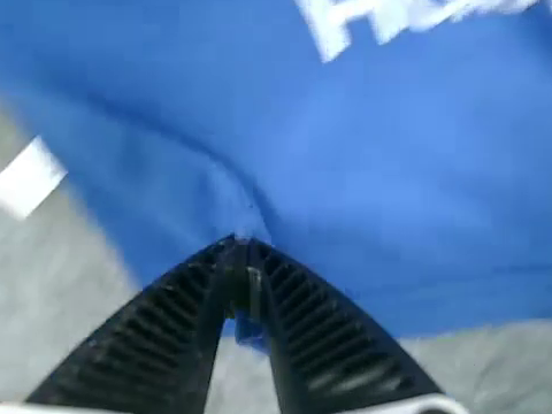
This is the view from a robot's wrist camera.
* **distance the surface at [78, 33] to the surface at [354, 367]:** 108 millimetres
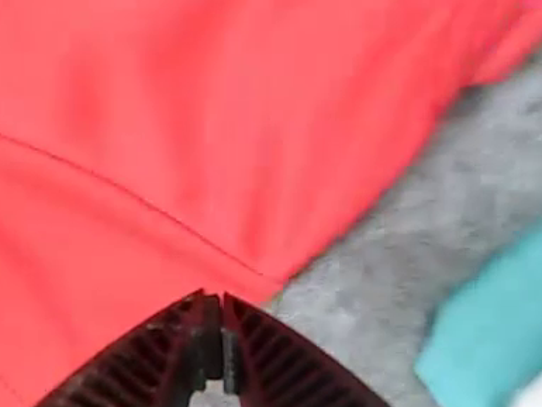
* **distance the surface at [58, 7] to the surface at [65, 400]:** 98 millimetres
